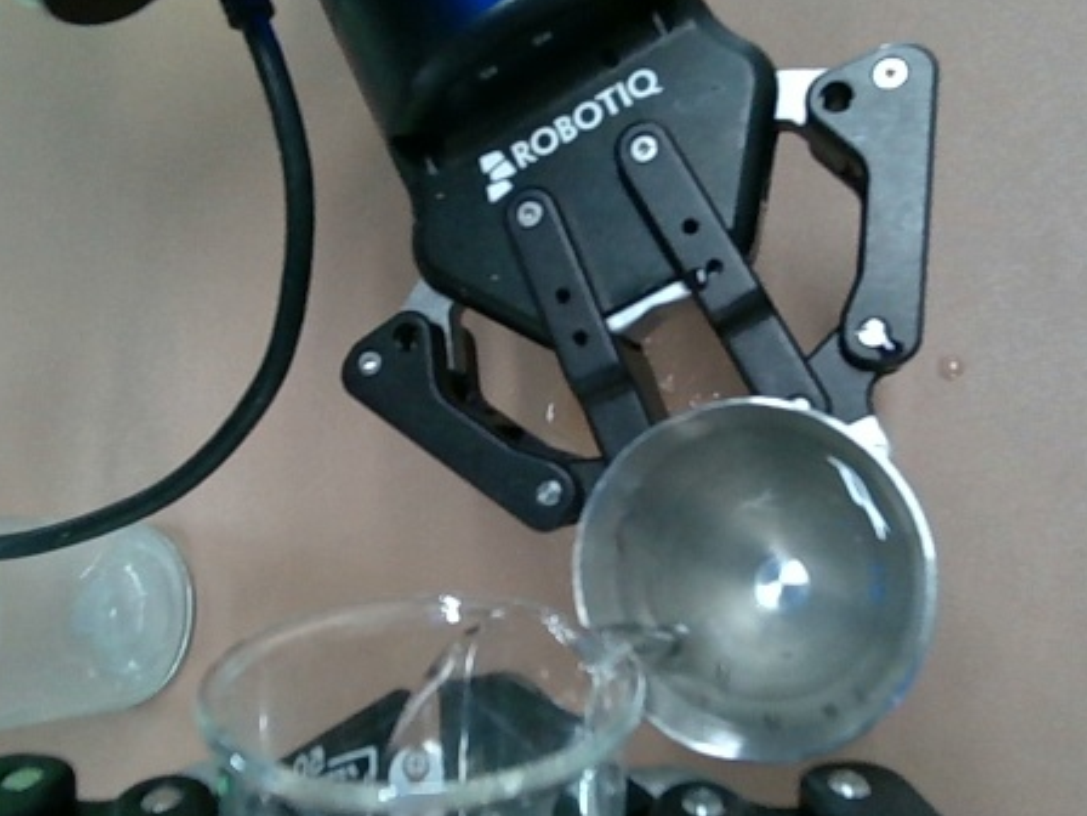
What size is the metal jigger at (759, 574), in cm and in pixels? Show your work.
Physical size: about 4.4 cm
Edge pixels: (658, 423), (864, 729)
Size in the image = sqrt((864 - 658)^2 + (729 - 423)^2) = 369 px
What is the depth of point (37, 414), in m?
0.43
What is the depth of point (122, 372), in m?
0.41
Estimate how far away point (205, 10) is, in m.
0.43
